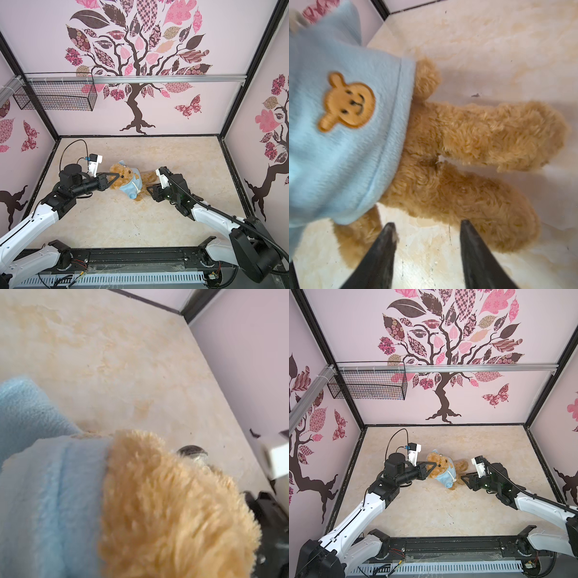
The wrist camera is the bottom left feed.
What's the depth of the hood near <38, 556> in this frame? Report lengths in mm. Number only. 77
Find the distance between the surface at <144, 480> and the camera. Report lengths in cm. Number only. 8
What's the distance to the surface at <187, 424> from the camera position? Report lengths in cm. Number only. 58
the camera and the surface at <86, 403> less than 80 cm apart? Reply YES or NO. YES
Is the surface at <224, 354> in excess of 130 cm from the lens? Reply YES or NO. NO
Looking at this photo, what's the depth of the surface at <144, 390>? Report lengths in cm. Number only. 54
